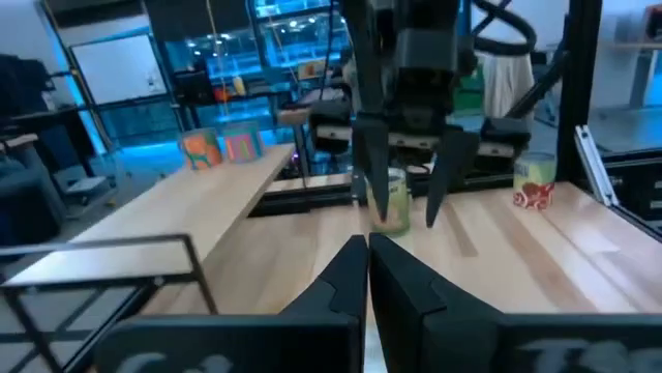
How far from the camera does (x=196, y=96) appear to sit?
3583 millimetres

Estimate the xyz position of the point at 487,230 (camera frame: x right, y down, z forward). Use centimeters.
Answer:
(24.4, 6.5, 53.1)

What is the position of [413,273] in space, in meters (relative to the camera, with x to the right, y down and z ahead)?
(0.018, 0.019, 0.075)

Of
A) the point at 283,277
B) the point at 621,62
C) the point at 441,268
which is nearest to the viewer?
the point at 441,268

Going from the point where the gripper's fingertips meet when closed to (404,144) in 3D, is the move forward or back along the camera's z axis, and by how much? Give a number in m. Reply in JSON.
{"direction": "forward", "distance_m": 0.184}

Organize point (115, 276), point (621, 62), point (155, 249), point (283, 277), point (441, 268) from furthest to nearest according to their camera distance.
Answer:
point (621, 62) → point (283, 277) → point (441, 268) → point (155, 249) → point (115, 276)

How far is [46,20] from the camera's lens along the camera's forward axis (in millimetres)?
3665

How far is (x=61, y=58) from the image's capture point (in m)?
3.75

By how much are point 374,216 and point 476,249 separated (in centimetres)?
16.2

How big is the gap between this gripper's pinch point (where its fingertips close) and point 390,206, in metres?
0.43

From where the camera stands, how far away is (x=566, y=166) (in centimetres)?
63.7

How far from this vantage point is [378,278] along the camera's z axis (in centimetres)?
8.7

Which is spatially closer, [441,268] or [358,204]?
[441,268]

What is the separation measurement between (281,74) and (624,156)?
337.1 centimetres

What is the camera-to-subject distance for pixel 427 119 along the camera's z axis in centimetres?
28.5

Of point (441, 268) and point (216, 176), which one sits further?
point (216, 176)

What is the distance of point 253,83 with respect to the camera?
3621mm

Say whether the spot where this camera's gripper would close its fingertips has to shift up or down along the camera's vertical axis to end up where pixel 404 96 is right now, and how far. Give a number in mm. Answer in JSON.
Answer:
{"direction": "up", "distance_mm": 97}

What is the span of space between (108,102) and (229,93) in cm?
143.7

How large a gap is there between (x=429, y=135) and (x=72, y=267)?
13.88 inches

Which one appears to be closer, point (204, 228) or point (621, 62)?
point (204, 228)

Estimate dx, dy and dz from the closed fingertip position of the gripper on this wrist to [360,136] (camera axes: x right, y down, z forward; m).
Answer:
(0.012, -0.065, 0.180)

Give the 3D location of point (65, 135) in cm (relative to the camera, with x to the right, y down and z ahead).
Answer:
(-278.3, -56.3, 343.3)

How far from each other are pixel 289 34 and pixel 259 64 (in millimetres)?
447

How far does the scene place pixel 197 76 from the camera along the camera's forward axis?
11.579 ft

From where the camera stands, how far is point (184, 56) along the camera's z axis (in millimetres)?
3613

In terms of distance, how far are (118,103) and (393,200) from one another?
4.18 meters
